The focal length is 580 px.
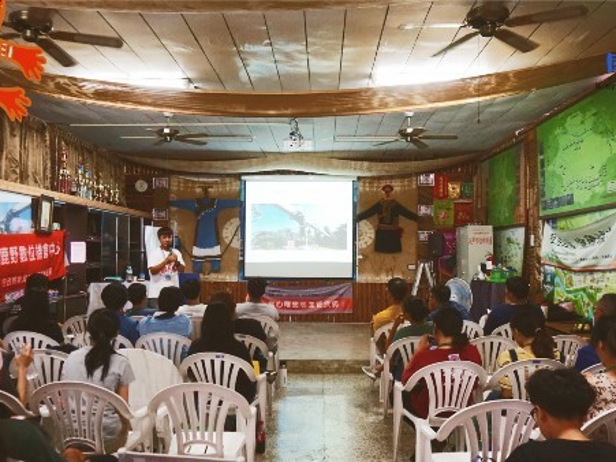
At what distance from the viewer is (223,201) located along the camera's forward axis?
36.3 ft

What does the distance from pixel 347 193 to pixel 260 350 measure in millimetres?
6580

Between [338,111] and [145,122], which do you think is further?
[145,122]

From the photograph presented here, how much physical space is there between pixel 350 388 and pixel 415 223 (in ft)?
17.7

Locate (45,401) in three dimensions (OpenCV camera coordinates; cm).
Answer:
(-133, 86, 294)

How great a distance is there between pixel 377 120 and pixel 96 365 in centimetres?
542

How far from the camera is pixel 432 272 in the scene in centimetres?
1056

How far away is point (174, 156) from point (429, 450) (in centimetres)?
867

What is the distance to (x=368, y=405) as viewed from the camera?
548 centimetres

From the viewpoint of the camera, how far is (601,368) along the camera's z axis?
3211mm

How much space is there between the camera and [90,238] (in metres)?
8.57

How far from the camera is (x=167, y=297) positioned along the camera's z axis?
455 centimetres

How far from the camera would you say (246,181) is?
36.2 feet

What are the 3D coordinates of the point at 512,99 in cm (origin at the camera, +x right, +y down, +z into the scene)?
(228, -147, 645)

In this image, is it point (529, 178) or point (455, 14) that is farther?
point (529, 178)

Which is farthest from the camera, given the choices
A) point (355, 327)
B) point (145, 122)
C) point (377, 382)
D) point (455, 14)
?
point (355, 327)

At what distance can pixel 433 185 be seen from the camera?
10800 millimetres

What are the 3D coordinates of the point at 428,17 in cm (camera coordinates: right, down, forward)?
(92, -163, 442)

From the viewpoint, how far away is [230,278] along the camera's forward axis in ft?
36.2

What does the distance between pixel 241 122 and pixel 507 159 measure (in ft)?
13.8

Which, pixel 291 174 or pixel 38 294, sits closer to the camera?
pixel 38 294

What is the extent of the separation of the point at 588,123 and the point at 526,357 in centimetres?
370

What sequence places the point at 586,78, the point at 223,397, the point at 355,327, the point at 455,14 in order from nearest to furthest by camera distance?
the point at 223,397
the point at 455,14
the point at 586,78
the point at 355,327
